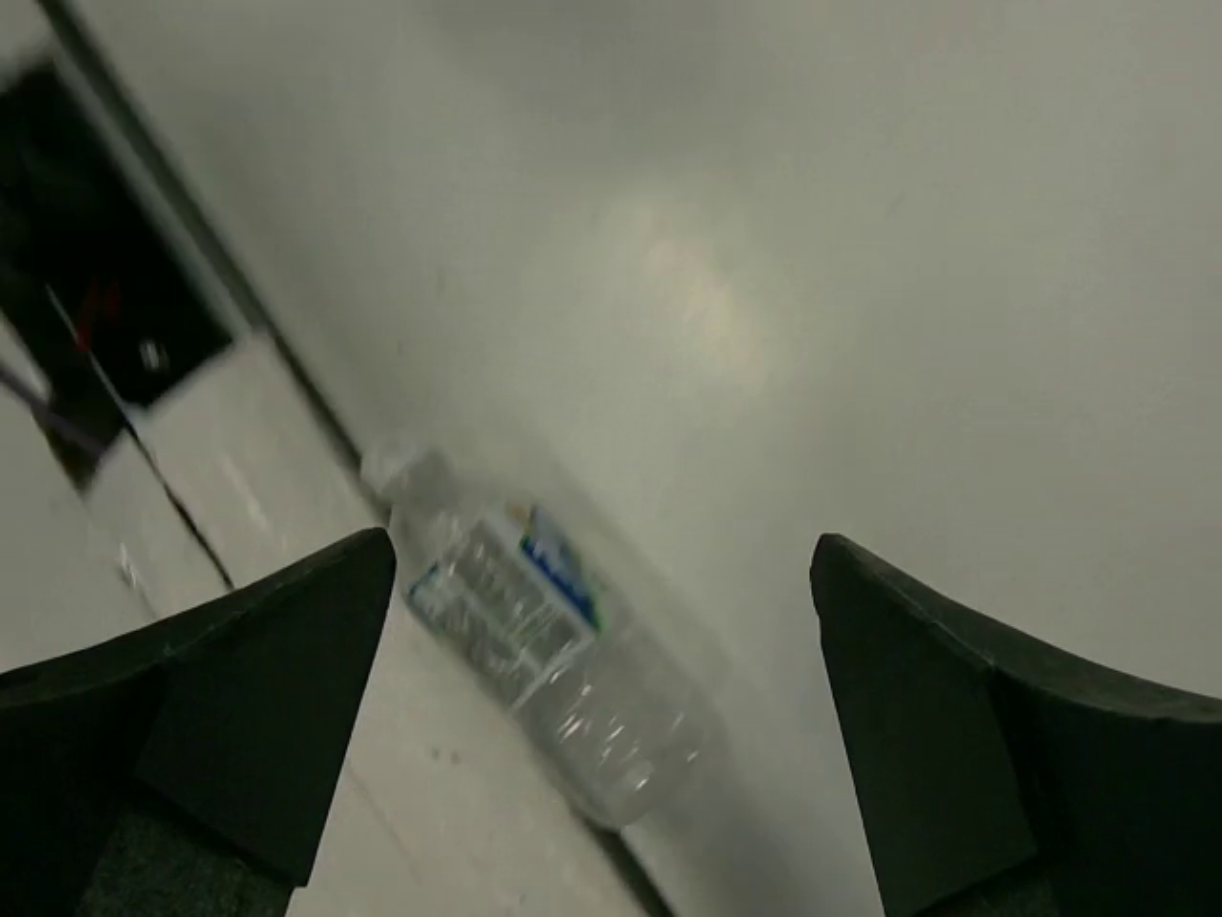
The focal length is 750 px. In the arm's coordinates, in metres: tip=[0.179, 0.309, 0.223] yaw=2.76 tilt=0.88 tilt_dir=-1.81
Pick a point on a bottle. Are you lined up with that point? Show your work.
Bottle: at (493, 577)
Going straight down, the gripper lands at: (696, 491)
Offset right in the picture ≈ -0.079 m
Offset up in the picture ≈ -0.033 m
Picture right, in the arm's axes = (cos(yaw), sin(yaw)) = (cos(2.76), sin(2.76)) = (-0.928, 0.372)
Picture up, in the arm's axes = (-sin(yaw), cos(yaw)) = (-0.372, -0.928)
Move = offset right * picture right + offset up * picture up = -0.079 * (-0.928, 0.372) + (-0.033) * (-0.372, -0.928) = (0.086, 0.001) m
Target = tip + move = (0.179, 0.309) + (0.086, 0.001) = (0.265, 0.310) m
Distance to move = sqrt(0.086^2 + 0.001^2) = 0.086 m
Lined up (within 0.02 m)? 0.086 >= 0.02, so no
